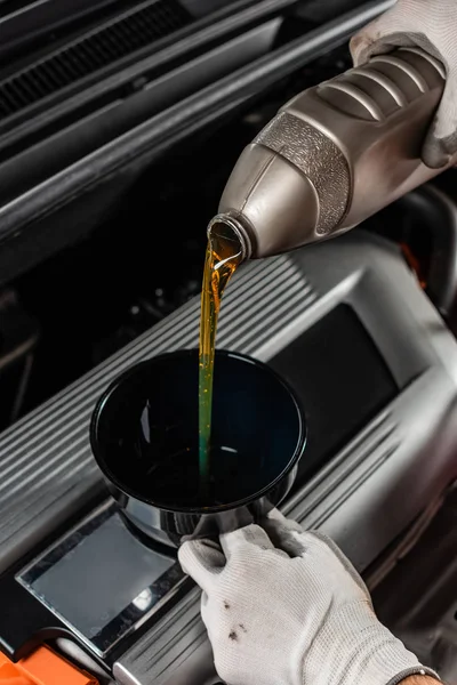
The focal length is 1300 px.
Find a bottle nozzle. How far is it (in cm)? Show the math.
Pixel: (234, 228)
Edges: (215, 216), (251, 249)
Size in pixels = √((251 - 215)² + (249 - 216)²) = 49 px
Physical size ≈ 3.5 cm
Distance = focal length · physical size / size in pixels = 1300 · 3.5 / 49 = 92.9 cm
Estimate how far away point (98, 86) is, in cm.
114.4
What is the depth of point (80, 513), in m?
1.065
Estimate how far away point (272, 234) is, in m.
0.929
